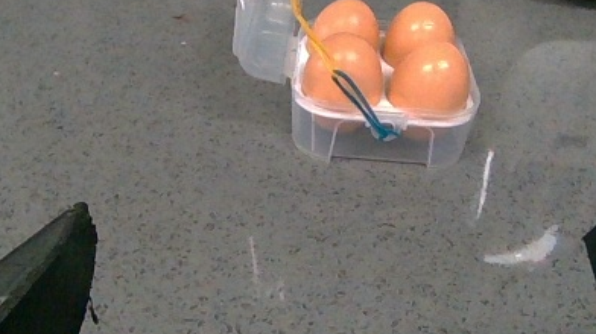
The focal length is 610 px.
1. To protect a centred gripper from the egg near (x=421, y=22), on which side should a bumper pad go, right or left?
Right.
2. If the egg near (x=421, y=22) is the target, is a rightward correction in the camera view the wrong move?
No.
